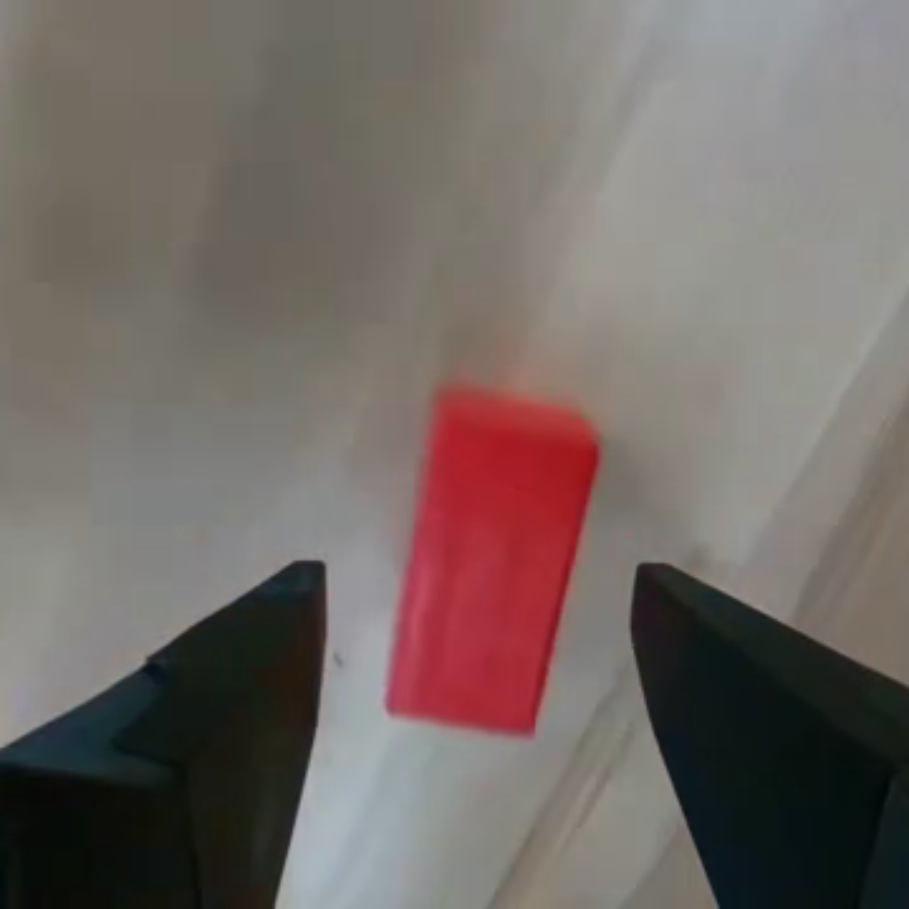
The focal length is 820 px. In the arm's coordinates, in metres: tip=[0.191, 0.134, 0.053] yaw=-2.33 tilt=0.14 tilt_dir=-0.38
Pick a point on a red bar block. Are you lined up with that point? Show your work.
Red bar block: pixel (511, 458)
Where the gripper would land: (488, 522)
Error right in the image ≈ 0.004 m
Error up in the image ≈ 0.011 m
Image right, in the arm's axes = (cos(yaw), sin(yaw)) = (cos(-2.33), sin(-2.33)) = (-0.688, -0.725)
Image up, in the arm's axes = (-sin(yaw), cos(yaw)) = (0.725, -0.688)
Move = error right × image right + error up × image up = 0.004 × (-0.688, -0.725) + 0.011 × (0.725, -0.688) = (0.005, -0.010) m
Goal = tip + move = (0.191, 0.134) + (0.005, -0.010) = (0.196, 0.124) m
Length of the move = √(0.005² + (-0.010)²) = 0.011 m
Lined up (within 0.02 m)? 0.011 < 0.02, so yes
